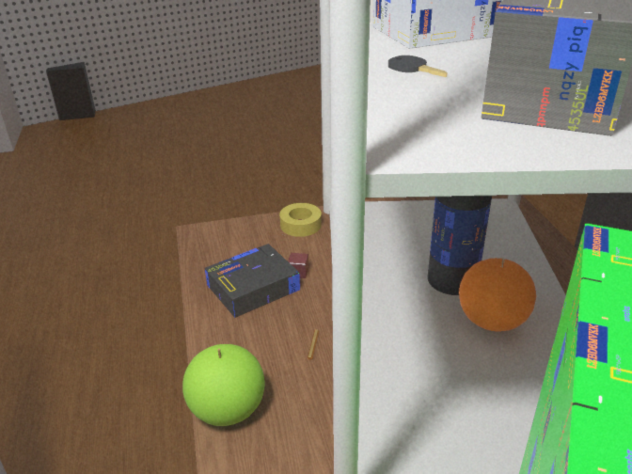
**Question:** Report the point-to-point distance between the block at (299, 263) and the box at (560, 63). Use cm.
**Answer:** 46.3 centimeters

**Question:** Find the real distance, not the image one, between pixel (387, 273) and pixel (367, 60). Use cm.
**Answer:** 49.0 centimeters

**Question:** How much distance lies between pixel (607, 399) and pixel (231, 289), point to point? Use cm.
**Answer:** 53.1 centimeters

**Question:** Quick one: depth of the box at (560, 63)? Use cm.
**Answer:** 33.8 centimeters

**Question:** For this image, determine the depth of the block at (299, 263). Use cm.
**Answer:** 75.5 centimeters

